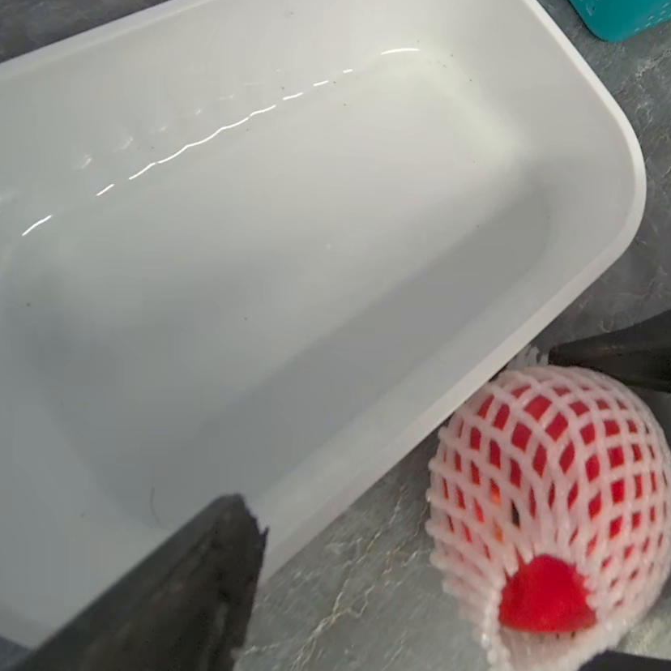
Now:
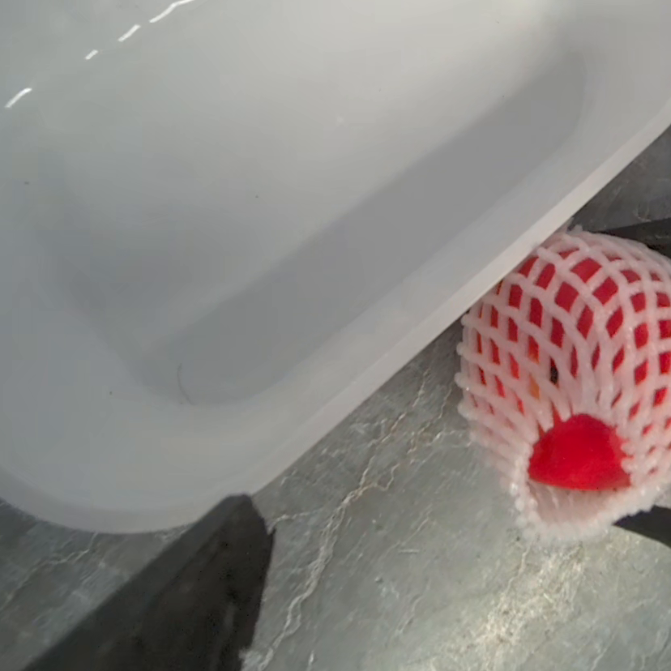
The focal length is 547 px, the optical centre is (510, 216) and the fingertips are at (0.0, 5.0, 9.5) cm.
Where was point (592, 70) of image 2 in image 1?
[556, 203]
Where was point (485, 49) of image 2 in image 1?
[462, 186]
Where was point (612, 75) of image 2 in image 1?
[573, 208]
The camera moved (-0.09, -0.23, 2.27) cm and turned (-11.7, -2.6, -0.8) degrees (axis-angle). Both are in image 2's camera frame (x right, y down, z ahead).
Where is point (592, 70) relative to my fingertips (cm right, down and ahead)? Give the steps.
Match in image 1: (556, 203)
Lens distortion: small, but non-square pixels can throw off triangulation
Depth by eye ≈ 24.4 cm
Right of the camera ≈ 3.7 cm
Down from the camera ≈ -6.1 cm
Offset = (right, down, depth) - fingertips = (3.7, -6.1, 24.4) - (0.0, 5.0, 9.5) = (3.7, -11.1, 14.9) cm
Would closing now pinch that exact spot? no
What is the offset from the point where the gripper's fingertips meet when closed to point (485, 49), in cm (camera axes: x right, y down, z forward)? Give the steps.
Match in image 1: (462, 186)
Lens distortion: small, but non-square pixels can throw off triangulation
Depth by eye ≈ 24.3 cm
Right of the camera ≈ -1.1 cm
Down from the camera ≈ -7.0 cm
Offset = (right, down, depth) - fingertips = (-1.1, -7.0, 24.3) - (0.0, 5.0, 9.5) = (-1.1, -12.0, 14.8) cm
Would closing now pinch that exact spot? no
